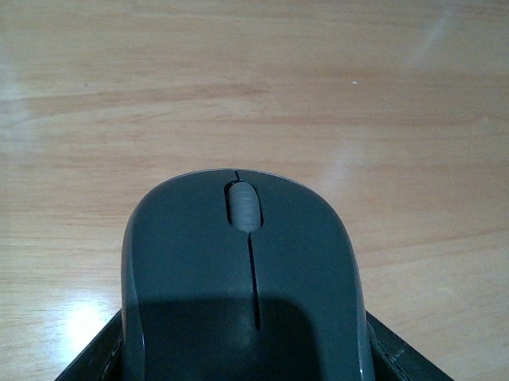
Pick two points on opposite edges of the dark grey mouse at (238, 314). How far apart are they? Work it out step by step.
True span ≈ 5.1 cm
Edge pixels: (123, 314), (364, 314)
Span in pixels = 364 - 123 = 241 px
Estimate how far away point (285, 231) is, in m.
0.089
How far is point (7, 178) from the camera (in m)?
0.142
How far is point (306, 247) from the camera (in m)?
0.088
